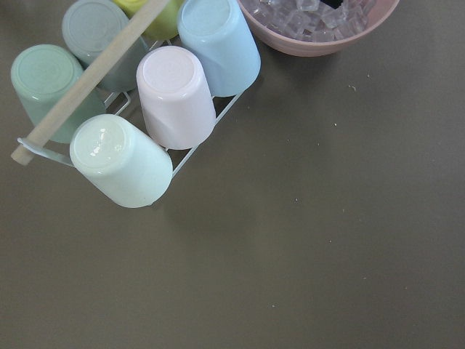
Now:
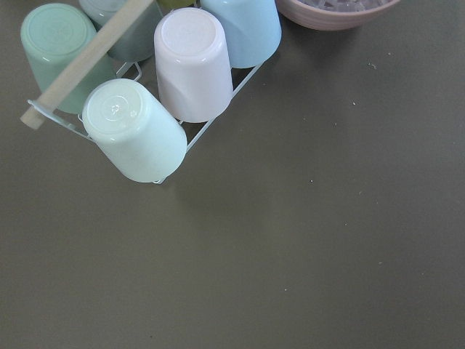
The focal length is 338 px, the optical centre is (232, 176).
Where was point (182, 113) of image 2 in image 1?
[166, 142]
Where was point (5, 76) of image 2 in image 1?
[0, 105]
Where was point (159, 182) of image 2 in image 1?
[148, 205]
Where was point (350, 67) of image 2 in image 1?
[331, 90]
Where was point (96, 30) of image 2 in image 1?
[83, 69]
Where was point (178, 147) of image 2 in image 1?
[163, 173]
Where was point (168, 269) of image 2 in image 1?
[159, 289]
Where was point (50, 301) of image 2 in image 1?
[45, 322]
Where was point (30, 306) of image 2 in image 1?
[26, 327]
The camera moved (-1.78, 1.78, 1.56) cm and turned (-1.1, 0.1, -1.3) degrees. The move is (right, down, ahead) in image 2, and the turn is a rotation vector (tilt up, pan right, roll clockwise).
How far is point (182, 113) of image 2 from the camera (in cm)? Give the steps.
Same point in image 1: (166, 142)
Lens distortion: small
Without the rotation = (166, 142) rotated by (1.1, -0.1, 1.3) degrees = (166, 134)
Parallax in y = 134 - 113 = 21 px
Pixels from centre = 134 - 176 = -42 px
Depth = (focal length · move down - pixels from centre · move ahead) / parallax = (338 · 1.78 - (-42) · 1.56) / 21 = (601.64 - (-65.52)) / 21 = 667.16 / 21 = 31.8 cm
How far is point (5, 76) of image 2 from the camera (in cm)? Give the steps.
Same point in image 1: (0, 105)
Lens distortion: small
Without the rotation = (0, 105) rotated by (1.1, -0.1, 1.3) degrees = (0, 93)
Parallax in y = 93 - 76 = 17 px
Pixels from centre = 93 - 176 = -83 px
Depth = (focal length · move down - pixels from centre · move ahead) / parallax = (338 · 1.78 - (-83) · 1.56) / 17 = (601.64 - (-129.48)) / 17 = 731.12 / 17 = 43.0 cm
